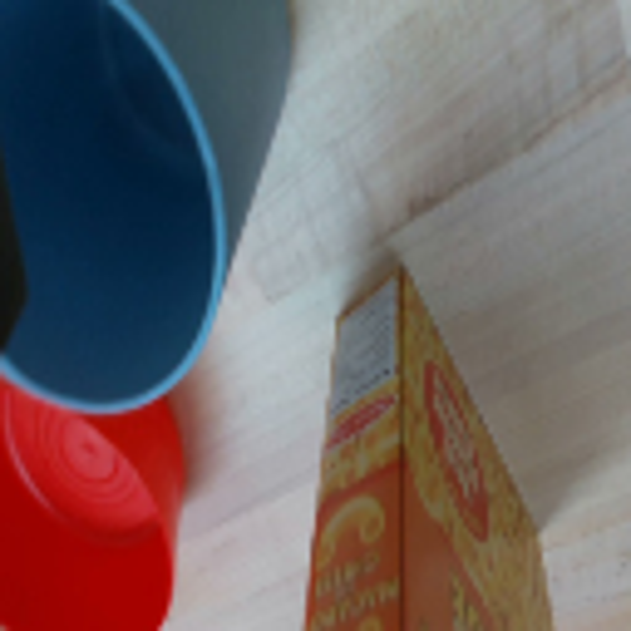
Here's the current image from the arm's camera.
Depth check: which is nearer the camera, the yellow-red box at pixel 406,470 or the cup at pixel 110,199? the yellow-red box
Find the distance between the surface at 544,569 and the camera. 11.0 inches
Given the surface at 51,36 and the red bowl at pixel 86,520, return the one farther from the camera. the red bowl at pixel 86,520
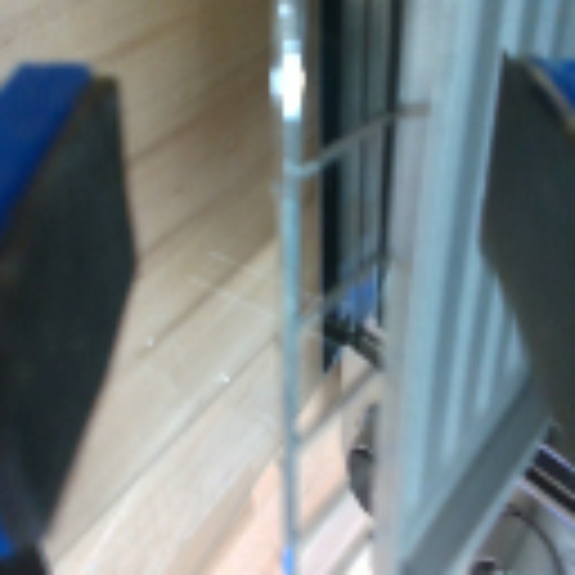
Depth check: which is nearer the camera, the surface at 330,482 or the surface at 514,518? the surface at 514,518
Find the distance between the surface at 321,532 and the camera. 14.3 inches
Given the surface at 226,195 and the surface at 253,550, return the one farther from the camera. the surface at 253,550
